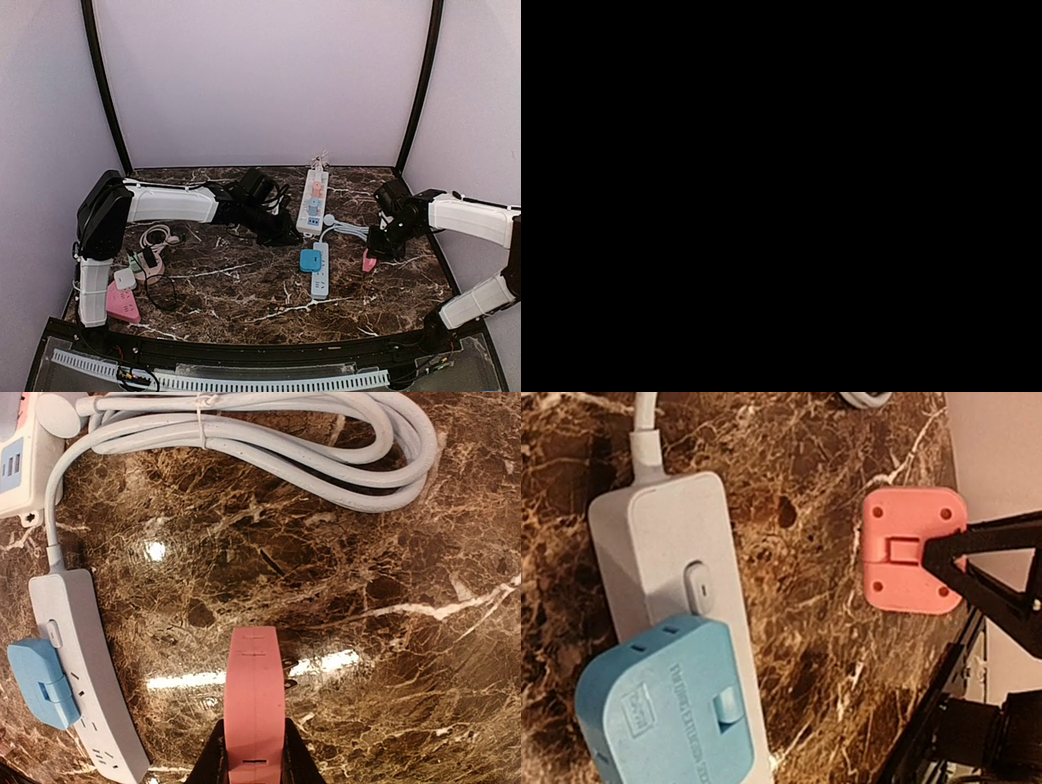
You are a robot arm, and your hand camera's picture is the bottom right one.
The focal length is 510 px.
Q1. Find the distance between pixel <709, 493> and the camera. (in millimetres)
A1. About 172 millimetres

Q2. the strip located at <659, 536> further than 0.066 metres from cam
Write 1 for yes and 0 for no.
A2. 1

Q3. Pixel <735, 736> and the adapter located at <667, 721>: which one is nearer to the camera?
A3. The adapter located at <667, 721>

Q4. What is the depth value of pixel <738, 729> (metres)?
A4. About 0.171 metres

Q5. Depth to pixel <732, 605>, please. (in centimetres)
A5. About 18.7 centimetres

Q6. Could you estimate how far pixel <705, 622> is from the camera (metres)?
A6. About 0.155 metres

